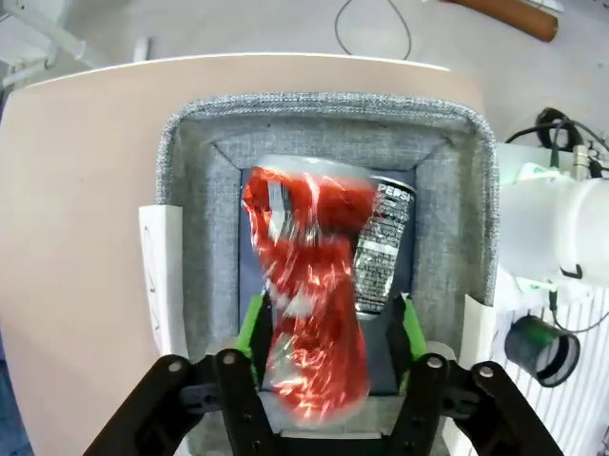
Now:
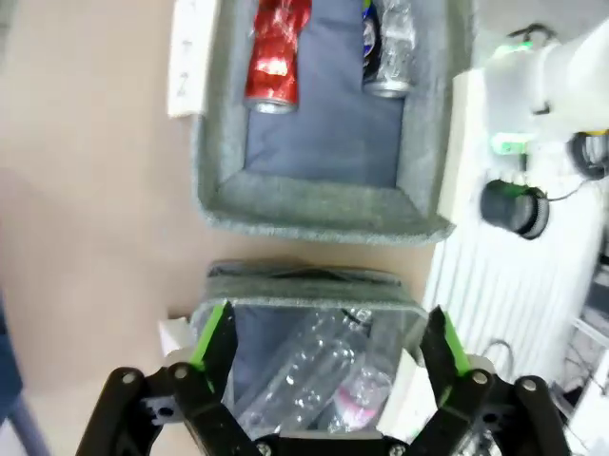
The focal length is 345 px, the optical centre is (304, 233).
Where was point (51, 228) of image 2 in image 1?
[67, 404]
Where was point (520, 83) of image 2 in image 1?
[549, 235]
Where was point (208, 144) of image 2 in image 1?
hidden
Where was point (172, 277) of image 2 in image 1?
out of view
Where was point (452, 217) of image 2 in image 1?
[452, 453]
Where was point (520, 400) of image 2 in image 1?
on the gripper
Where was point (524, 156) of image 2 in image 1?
[554, 294]
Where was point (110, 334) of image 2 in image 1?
out of view
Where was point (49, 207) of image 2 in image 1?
[61, 386]
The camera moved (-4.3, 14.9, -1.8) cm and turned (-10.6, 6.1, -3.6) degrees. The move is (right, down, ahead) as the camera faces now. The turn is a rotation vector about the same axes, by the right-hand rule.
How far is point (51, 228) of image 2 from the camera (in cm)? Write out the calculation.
In image 1: (67, 404)
Lens distortion: too large to triangulate
Depth ≈ 35.4 cm
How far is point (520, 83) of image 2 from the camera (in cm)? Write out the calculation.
In image 1: (549, 235)
Lens distortion: too large to triangulate
Depth ≈ 34.6 cm
